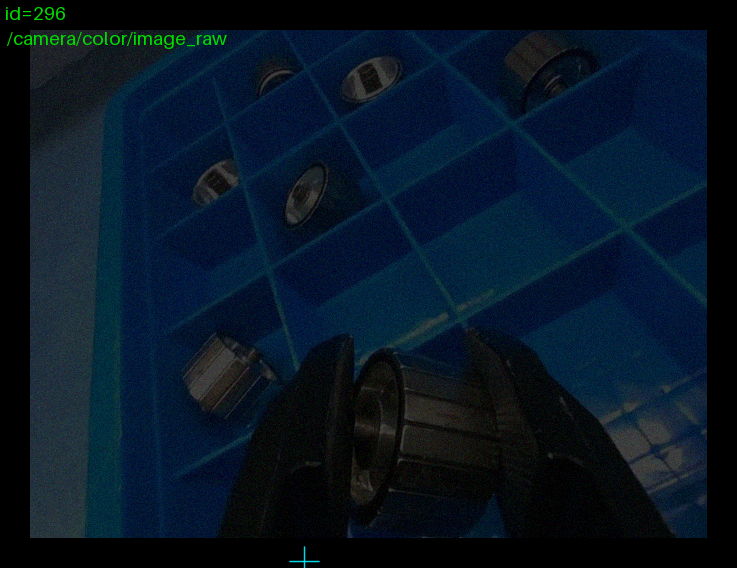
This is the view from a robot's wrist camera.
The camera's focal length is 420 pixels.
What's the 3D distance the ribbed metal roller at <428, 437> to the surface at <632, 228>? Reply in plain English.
Straight-line distance, the ribbed metal roller at <428, 437> to the surface at <632, 228>: 3.4in.
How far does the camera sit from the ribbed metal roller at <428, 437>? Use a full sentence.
Measured from the camera, the ribbed metal roller at <428, 437> is 3.0in away.
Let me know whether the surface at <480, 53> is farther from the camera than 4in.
yes
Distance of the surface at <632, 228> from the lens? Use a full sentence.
Seen from the camera, the surface at <632, 228> lies at a depth of 4.5in.
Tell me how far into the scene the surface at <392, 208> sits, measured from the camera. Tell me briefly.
From the lens, the surface at <392, 208> is about 5.8in away.
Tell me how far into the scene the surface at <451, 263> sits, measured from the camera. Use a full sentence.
Along the camera's viewing axis, the surface at <451, 263> is 6.5in out.
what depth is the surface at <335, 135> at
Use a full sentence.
The image puts the surface at <335, 135> at a depth of 7.1in.
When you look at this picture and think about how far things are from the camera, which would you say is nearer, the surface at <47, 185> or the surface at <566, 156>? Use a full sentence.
When the surface at <47, 185> and the surface at <566, 156> are compared by distance to the camera, the closer is the surface at <566, 156>.
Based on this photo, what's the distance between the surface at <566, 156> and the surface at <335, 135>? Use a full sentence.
A string stretched from the surface at <566, 156> to the surface at <335, 135> would measure 3.8in.
